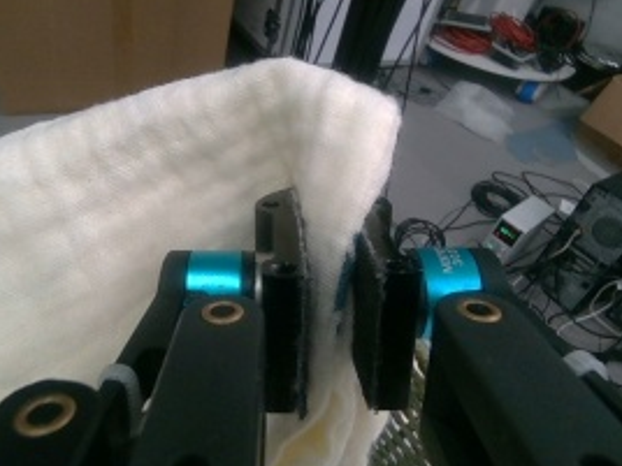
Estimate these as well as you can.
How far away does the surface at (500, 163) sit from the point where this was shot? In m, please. 2.09 m.
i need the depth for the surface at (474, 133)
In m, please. 2.23 m.
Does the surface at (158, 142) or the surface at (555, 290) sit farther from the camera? The surface at (555, 290).
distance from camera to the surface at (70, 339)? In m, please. 0.14 m.
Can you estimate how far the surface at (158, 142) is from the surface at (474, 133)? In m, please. 2.26 m.
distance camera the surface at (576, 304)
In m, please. 1.48 m.
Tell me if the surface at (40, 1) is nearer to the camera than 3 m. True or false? True.
